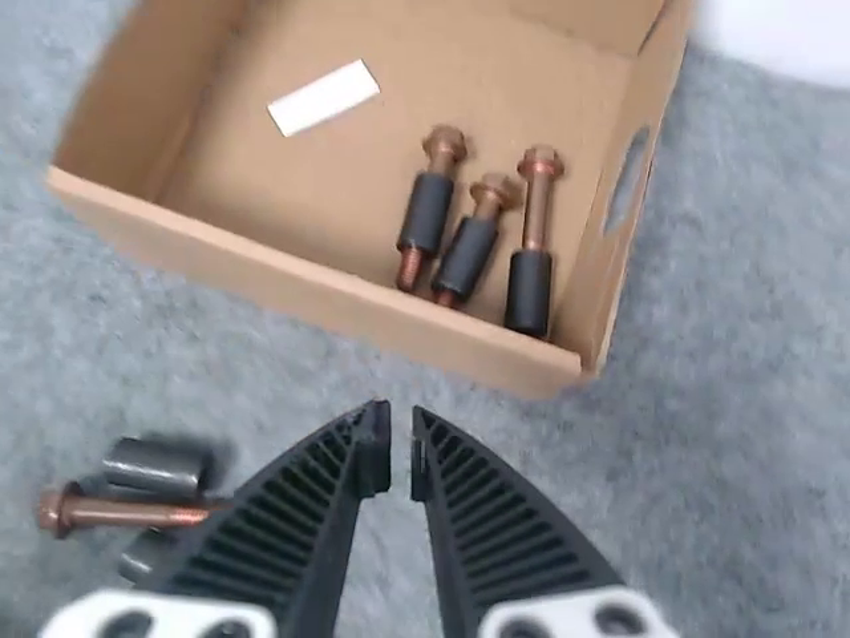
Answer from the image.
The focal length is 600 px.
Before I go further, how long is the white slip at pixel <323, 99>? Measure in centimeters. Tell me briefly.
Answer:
It's 5.1cm long.
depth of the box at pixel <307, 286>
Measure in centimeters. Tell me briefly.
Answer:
I'd estimate 19.8cm.
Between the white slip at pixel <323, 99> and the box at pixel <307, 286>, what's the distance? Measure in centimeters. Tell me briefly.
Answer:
Roughly 12.2cm.
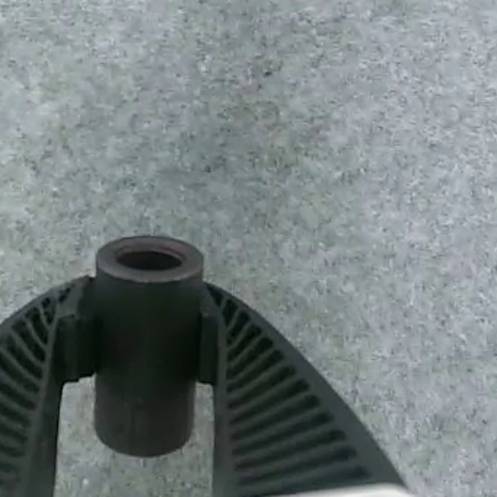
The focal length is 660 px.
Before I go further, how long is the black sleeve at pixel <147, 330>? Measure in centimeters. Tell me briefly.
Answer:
It's 4.5cm long.
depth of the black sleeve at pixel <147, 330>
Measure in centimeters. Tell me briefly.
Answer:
I'd estimate 12.5cm.
